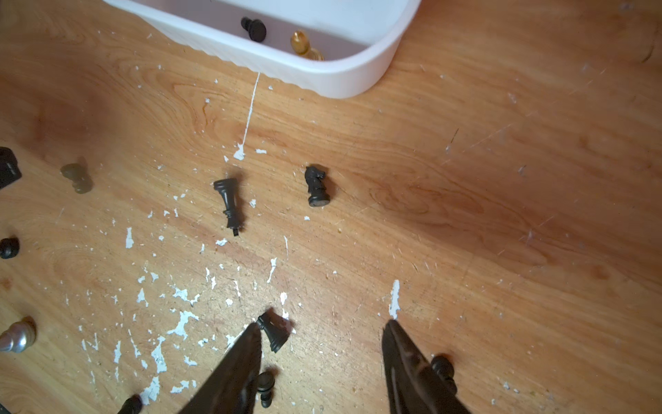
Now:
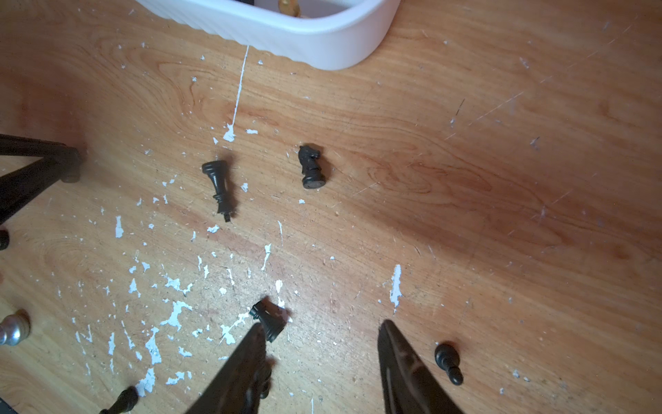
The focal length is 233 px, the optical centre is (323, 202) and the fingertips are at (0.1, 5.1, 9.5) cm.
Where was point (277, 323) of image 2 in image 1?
[281, 334]
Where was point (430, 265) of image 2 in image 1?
[427, 281]
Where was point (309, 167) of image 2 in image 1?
[315, 187]
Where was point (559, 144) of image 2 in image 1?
[544, 172]
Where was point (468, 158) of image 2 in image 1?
[462, 182]
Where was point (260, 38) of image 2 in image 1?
[271, 69]
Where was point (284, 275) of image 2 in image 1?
[288, 287]
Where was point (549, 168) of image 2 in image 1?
[535, 194]
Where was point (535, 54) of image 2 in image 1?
[522, 90]
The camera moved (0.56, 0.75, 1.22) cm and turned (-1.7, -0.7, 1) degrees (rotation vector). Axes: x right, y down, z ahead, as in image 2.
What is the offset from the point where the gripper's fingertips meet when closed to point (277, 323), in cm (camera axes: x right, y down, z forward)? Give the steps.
In image 1: (281, 334)
Lens distortion: small
Without the rotation = (281, 334) rotated by (1.7, 0.7, -1) degrees = (287, 325)
Parallax in x = 287 - 277 = 10 px
Pixels from centre = 287 - 323 = -36 px
Depth = (focal length * move right - pixels from centre * move ahead) / parallax = (233 * 0.56 - (-36) * 1.22) / 10 = (130.48 - (-43.92)) / 10 = 174.4 / 10 = 17.4 cm
Right of the camera ~ -3.5 cm
Down from the camera ~ 8.5 cm
Offset = (right, down, depth) - fingertips = (-3.5, 8.5, 17.4) - (0.1, 5.1, 9.5) = (-3.6, 3.4, 7.9) cm
Between the fingers? no
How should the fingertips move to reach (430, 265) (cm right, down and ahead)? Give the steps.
In image 1: (427, 281)
Lens distortion: small
Without the rotation = (427, 281) rotated by (1.7, 0.7, -1) degrees = (431, 272)
Parallax in y = 272 - 265 = 7 px, too small to triangulate
Depth ~ 16.6 cm
Right of the camera ~ 7.7 cm
Down from the camera ~ 4.2 cm
Offset = (right, down, depth) - fingertips = (7.7, 4.2, 16.6) - (0.1, 5.1, 9.5) = (7.6, -0.9, 7.1) cm
Between the fingers? no
